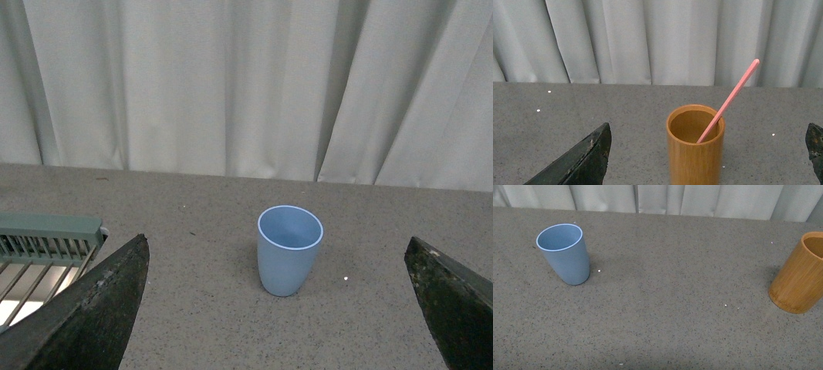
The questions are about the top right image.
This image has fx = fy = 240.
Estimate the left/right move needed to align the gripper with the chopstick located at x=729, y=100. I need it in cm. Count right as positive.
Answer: 5.2
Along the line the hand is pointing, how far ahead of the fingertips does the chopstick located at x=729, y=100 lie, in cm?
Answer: 18.6
